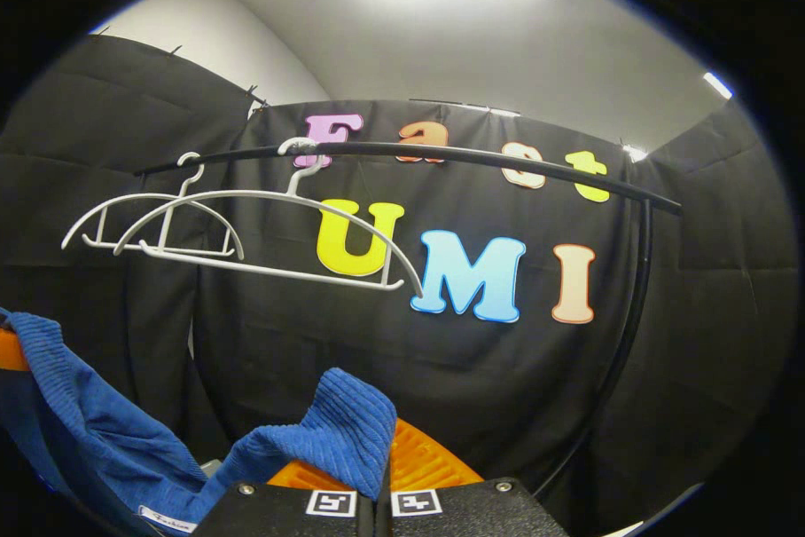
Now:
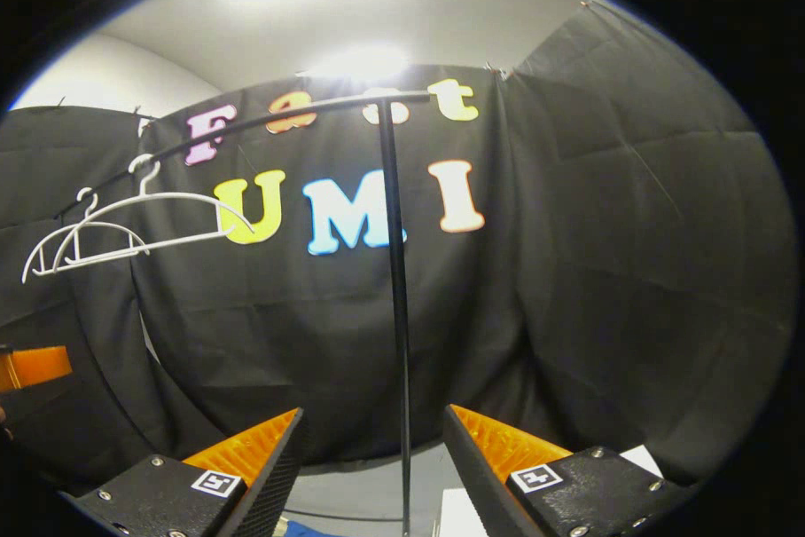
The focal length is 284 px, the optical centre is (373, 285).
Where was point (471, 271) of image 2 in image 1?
[562, 364]
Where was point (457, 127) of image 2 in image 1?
[586, 207]
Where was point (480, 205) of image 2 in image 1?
[592, 298]
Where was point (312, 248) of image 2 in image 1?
[415, 303]
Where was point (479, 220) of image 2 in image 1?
[589, 315]
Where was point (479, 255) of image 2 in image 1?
[574, 349]
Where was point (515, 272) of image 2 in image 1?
[601, 370]
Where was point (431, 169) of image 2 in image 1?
[557, 249]
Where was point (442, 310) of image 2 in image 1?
[524, 395]
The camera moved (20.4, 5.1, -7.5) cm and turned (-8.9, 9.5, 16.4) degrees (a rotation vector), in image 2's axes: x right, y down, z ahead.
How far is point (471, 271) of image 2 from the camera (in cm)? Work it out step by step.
Same point in image 1: (562, 364)
Lens distortion: too large to triangulate
Depth by eye ≈ 101.9 cm
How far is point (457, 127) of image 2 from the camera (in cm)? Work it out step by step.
Same point in image 1: (586, 207)
Lens distortion: too large to triangulate
Depth by eye ≈ 94.1 cm
